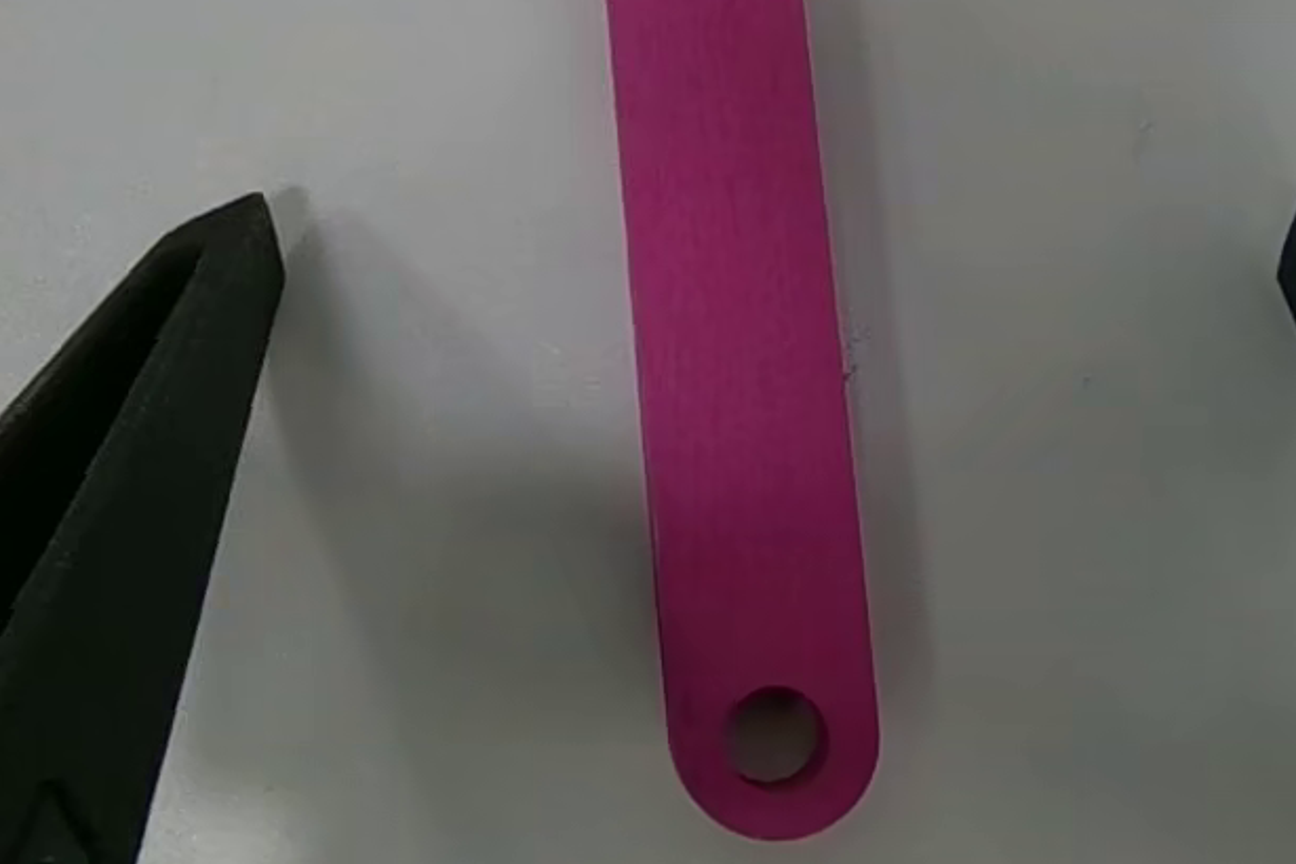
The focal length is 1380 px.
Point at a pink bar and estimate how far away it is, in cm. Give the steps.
Pixel: (757, 538)
Edges: (621, 189), (821, 172)
Size in pixels = √((821 - 621)² + (189 - 172)²) = 201 px
Real size ≈ 1.8 cm
Depth = focal length × real size / size in pixels = 1380 × 1.8 / 201 = 12.4 cm
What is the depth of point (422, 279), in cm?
13.1
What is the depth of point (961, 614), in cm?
12.7
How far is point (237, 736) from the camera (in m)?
0.125
